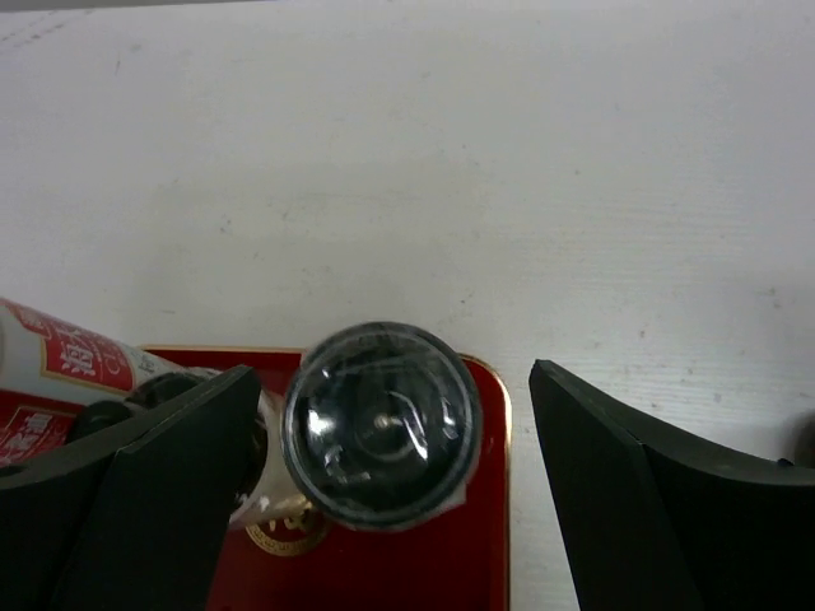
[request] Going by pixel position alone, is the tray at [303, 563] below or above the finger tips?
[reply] below
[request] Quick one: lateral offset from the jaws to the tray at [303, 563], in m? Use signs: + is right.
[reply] -0.051
